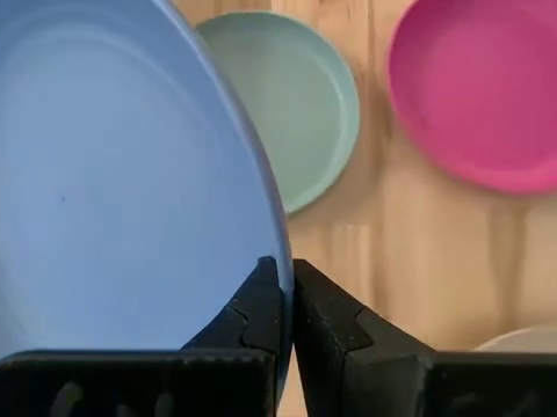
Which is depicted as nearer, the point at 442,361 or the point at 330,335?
the point at 442,361

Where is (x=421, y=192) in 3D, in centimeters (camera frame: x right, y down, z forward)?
(11.8, -1.3, 32.0)

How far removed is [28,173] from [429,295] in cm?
28.6

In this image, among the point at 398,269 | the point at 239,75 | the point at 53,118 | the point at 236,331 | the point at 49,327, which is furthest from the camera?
the point at 239,75

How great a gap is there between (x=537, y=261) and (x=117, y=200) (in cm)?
32.0

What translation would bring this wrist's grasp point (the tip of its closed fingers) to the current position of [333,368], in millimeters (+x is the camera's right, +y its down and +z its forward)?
(7, 8, -44)

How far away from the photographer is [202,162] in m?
0.116

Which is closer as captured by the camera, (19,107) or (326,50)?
(19,107)

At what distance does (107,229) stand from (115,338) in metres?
0.050

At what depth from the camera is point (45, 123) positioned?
14.5 cm

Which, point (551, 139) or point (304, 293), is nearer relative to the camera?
point (304, 293)

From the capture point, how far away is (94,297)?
159mm

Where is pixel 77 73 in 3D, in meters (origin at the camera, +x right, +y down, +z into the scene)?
(-0.072, -0.049, 0.130)

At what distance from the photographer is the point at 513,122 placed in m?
0.328

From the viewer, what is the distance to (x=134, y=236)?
0.141 m

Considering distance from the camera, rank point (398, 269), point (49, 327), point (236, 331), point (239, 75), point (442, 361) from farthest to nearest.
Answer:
point (239, 75) → point (398, 269) → point (49, 327) → point (236, 331) → point (442, 361)

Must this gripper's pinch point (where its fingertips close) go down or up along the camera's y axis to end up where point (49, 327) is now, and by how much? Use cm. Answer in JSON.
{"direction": "down", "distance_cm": 3.7}

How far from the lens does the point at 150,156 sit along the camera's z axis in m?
0.127

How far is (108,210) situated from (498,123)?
32.0 cm

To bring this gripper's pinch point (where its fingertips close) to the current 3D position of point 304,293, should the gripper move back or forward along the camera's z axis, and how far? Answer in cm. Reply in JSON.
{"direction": "back", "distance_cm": 2.6}

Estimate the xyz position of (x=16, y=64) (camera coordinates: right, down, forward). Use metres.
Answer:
(-0.102, -0.057, 0.140)

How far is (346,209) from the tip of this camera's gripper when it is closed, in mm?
215

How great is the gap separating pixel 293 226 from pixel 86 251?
0.186m

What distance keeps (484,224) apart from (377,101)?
135 millimetres

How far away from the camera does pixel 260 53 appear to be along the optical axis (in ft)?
1.114

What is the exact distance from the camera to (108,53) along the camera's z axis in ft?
0.397

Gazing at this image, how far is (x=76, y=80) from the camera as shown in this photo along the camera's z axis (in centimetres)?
13.1
